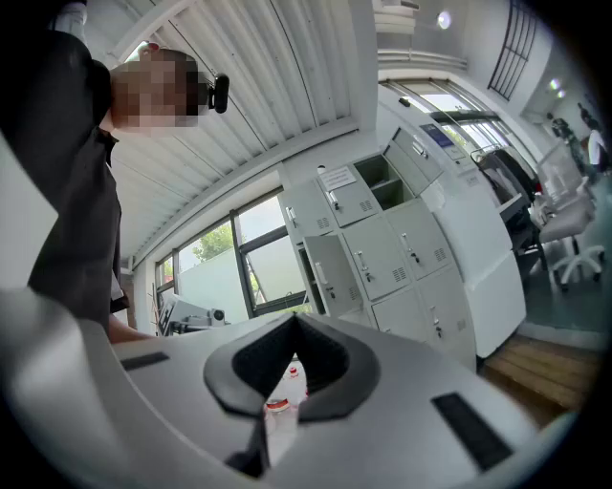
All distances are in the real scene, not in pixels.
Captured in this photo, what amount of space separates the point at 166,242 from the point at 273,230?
2296 millimetres

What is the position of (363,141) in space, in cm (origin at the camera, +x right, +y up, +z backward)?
(79.7, 127.7, -153.0)

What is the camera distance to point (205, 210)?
199.8 cm

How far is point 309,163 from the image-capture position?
1.670 meters

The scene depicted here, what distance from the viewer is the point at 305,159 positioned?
169.7 cm

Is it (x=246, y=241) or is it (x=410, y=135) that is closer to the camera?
(x=410, y=135)

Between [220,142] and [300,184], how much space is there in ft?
4.304

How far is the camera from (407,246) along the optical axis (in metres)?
0.729

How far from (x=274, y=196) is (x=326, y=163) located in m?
0.881

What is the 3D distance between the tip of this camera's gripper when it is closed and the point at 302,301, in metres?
1.544

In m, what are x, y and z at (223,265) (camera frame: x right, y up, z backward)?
(-1.196, -0.349, -2.067)

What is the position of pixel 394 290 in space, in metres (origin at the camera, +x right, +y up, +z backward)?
(0.517, -0.268, -0.697)

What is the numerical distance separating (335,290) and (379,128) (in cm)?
216.2

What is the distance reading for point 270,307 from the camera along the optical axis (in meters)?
1.637

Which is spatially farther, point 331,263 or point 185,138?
point 185,138

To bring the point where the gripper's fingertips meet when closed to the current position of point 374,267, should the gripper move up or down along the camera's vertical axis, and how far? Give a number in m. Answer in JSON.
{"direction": "down", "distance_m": 0.090}

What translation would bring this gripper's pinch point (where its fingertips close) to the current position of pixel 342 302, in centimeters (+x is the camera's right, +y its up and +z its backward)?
(21.3, -24.2, -56.2)

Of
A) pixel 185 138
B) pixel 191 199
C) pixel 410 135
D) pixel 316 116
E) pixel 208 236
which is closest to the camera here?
pixel 410 135

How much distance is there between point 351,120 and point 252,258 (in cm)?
228.7

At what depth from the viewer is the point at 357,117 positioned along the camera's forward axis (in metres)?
1.456

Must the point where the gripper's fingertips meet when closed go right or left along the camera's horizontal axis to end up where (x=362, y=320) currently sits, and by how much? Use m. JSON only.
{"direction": "right", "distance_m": 0.351}

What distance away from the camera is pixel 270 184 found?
1969 millimetres

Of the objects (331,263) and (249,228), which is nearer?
(331,263)

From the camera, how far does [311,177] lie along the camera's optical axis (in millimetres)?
1621

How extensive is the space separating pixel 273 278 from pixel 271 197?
1.173 m

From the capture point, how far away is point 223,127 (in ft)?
4.120

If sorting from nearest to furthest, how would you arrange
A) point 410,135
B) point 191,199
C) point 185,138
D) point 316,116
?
point 410,135 → point 185,138 → point 316,116 → point 191,199
